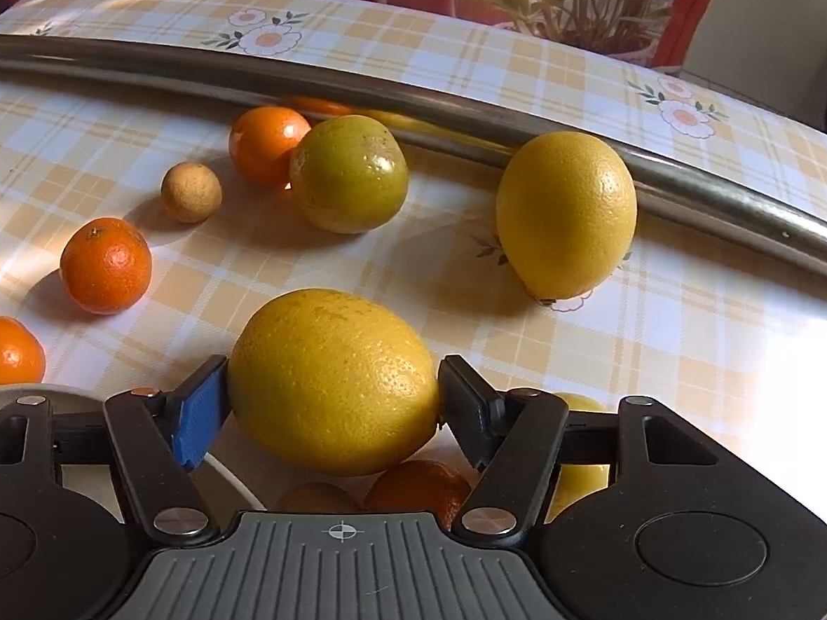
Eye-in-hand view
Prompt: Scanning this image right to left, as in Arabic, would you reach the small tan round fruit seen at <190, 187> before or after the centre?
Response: after

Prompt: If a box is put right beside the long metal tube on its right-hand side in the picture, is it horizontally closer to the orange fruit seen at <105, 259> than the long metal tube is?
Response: no

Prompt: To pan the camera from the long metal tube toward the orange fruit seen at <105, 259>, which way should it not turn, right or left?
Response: right

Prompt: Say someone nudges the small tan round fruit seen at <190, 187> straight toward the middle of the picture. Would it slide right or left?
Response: right

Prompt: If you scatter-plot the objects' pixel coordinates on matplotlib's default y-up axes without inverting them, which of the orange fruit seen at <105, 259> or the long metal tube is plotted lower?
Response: the long metal tube

